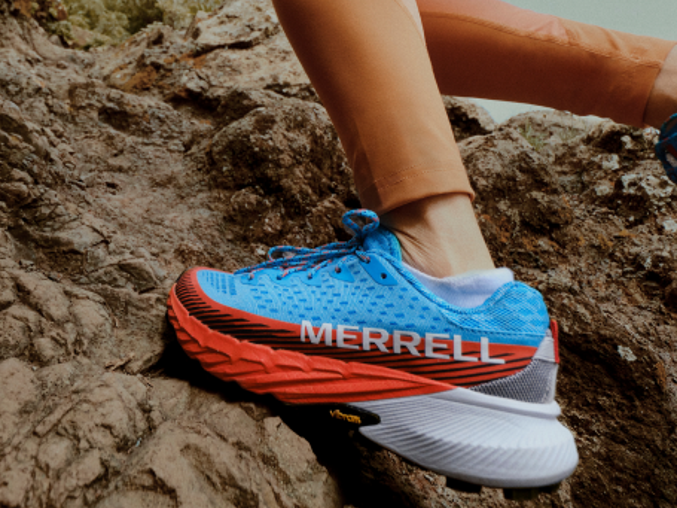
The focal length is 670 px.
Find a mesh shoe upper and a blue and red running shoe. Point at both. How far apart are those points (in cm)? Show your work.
Mesh shoe upper: at (375, 301), depth ≈ 43.6 cm
Blue and red running shoe: at (389, 353), depth ≈ 42.9 cm
Difference in the image plane ≈ 3.3 cm
Depth difference = 43.6 - 42.9 = 0.7 cm
Straight-line distance = √(difference in the image plane² + depth difference²) = √(3.3² + 0.7²) = 3.4 cm
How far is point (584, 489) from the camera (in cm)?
50.7
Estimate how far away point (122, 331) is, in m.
0.494
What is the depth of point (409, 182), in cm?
42.7
